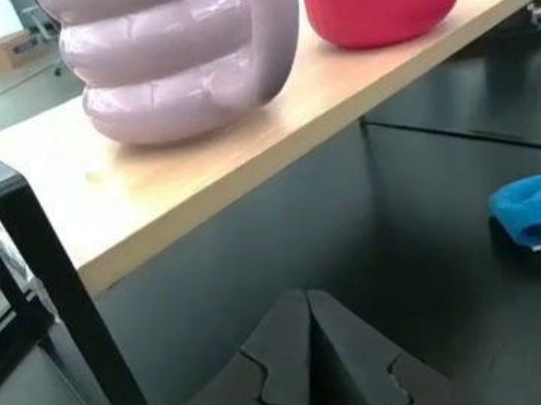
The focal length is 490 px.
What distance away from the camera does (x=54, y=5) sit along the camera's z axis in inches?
7.19

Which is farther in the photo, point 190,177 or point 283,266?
point 283,266

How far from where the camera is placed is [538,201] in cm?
31.0

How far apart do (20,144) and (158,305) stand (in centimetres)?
15.3

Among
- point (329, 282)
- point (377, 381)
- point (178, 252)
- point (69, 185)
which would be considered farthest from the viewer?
point (178, 252)

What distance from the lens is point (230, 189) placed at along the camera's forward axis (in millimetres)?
181

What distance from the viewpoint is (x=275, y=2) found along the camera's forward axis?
142 millimetres

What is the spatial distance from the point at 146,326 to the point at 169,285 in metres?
0.04

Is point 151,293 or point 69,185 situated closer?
point 69,185

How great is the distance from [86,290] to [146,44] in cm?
9.3

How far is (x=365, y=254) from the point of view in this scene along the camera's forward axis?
35.4 centimetres

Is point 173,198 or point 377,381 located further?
point 173,198

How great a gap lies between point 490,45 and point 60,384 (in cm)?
64.4

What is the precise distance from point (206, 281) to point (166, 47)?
22.5 centimetres

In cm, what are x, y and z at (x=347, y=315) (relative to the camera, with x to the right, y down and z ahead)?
(1.4, 2.1, 8.7)

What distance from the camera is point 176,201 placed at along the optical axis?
0.552 ft

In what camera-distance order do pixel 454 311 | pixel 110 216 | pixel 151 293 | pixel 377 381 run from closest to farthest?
pixel 377 381 < pixel 110 216 < pixel 454 311 < pixel 151 293

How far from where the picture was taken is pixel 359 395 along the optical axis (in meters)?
0.07

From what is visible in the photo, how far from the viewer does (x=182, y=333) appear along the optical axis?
12.92 inches

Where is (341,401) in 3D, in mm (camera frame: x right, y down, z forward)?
(11, 31, 73)

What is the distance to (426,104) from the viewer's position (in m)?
0.55

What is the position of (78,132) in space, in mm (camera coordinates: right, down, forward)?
(-103, -37, 261)
